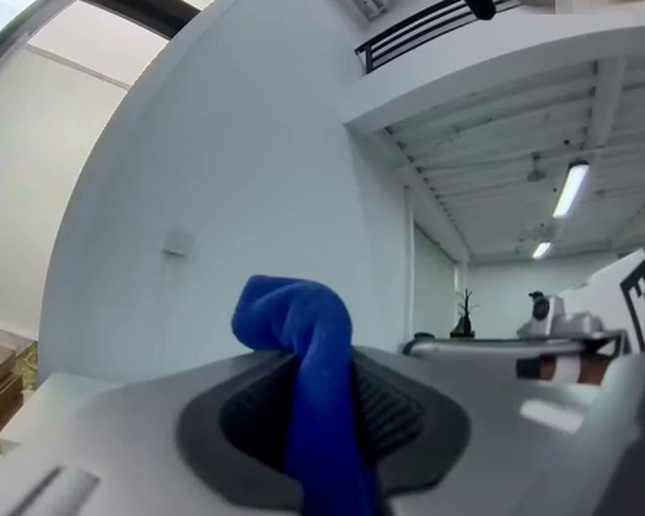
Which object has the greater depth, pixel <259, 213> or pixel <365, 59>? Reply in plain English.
Pixel <365, 59>, by depth.
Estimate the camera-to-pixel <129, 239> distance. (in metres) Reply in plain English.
Pixel <129, 239> sits about 0.53m away.
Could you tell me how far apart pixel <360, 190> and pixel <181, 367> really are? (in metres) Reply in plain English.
That's roughly 1.45m.
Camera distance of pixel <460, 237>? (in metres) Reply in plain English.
It's roughly 3.84m from the lens.
